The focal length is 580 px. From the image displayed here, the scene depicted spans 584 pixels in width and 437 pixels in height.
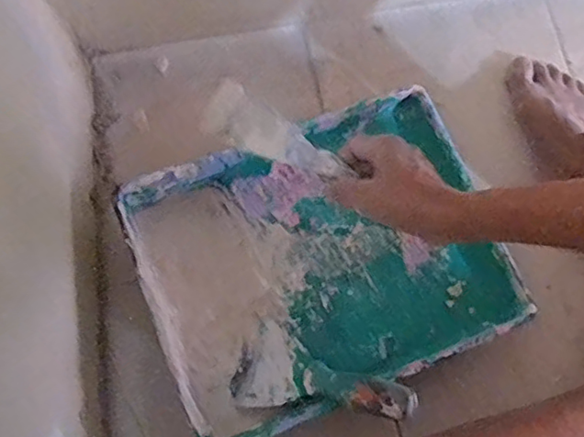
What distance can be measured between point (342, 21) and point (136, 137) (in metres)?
0.280

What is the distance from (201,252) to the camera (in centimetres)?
61.6

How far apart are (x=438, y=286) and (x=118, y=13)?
45.1 cm

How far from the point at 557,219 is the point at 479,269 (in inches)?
9.08

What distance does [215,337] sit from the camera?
0.597 m

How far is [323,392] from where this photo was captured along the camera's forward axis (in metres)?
0.533

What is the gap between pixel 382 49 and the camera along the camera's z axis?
0.688 meters

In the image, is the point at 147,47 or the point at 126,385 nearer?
the point at 126,385

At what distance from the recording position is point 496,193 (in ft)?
1.307

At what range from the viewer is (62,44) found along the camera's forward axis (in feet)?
1.990

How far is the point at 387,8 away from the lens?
2.266 feet

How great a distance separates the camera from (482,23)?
689 mm

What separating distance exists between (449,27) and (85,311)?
52.3 centimetres

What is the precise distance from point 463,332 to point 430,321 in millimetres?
35

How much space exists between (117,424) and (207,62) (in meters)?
0.410

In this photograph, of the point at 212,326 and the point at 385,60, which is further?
the point at 385,60

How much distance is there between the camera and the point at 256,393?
1.879ft

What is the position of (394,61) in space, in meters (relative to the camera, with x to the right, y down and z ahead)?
(0.121, -0.185, 0.684)

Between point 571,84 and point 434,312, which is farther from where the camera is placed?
point 571,84

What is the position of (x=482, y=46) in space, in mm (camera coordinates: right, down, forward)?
(226, -204, 686)

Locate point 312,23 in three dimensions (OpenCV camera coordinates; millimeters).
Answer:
(25, -234, 693)
